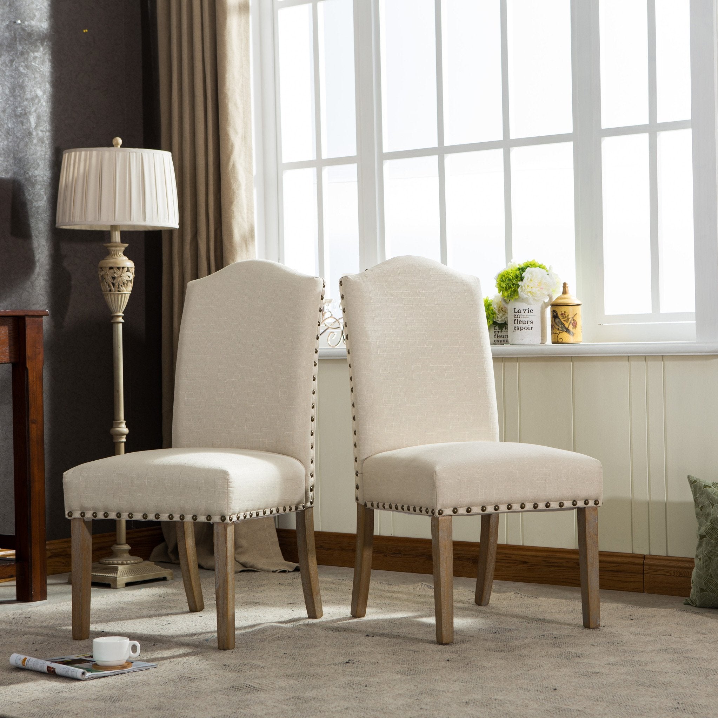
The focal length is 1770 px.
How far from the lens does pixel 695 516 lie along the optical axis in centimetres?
518

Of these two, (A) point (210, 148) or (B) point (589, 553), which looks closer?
(B) point (589, 553)

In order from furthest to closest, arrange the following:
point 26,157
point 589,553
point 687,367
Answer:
point 26,157 > point 687,367 > point 589,553

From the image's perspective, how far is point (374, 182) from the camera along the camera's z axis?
6.42 m

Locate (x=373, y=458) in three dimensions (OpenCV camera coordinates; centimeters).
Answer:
(4, 26, 459)

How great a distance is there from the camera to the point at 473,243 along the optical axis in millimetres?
6113

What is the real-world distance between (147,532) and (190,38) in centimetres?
188

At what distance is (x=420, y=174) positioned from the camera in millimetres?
6298

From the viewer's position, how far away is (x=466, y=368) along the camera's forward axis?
4.92 meters

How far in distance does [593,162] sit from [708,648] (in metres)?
2.04

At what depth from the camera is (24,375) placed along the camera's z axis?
545cm

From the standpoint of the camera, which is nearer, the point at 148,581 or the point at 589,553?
the point at 589,553

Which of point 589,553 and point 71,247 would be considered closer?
point 589,553

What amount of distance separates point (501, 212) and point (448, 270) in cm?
105

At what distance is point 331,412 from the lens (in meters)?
6.38

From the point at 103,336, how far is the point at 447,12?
175cm

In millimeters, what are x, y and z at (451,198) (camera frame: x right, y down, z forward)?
(321, -560, 6177)

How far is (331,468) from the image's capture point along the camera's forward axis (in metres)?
6.36

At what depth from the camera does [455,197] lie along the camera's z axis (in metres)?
6.16

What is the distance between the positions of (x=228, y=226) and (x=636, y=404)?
1.78m

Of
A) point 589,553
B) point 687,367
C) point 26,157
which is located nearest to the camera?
point 589,553

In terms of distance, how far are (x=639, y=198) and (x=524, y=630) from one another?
168cm

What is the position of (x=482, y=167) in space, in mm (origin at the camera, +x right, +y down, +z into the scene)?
(422, -659, 6073)
